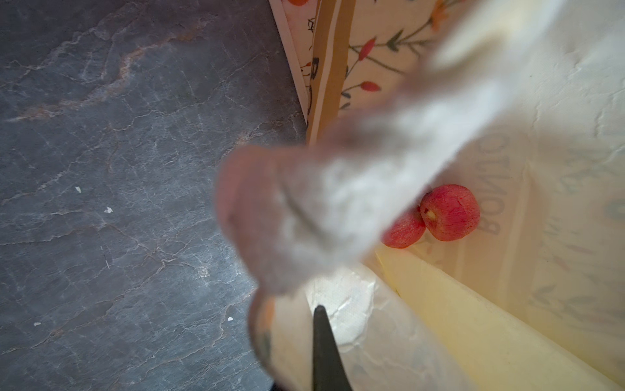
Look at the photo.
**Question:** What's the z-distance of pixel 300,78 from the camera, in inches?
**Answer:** 9.3 inches

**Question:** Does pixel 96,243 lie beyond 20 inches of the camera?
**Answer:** No

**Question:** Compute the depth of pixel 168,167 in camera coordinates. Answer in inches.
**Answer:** 8.9 inches

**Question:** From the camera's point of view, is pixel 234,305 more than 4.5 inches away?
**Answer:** Yes

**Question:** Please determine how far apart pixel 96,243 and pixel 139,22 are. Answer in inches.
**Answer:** 8.0 inches

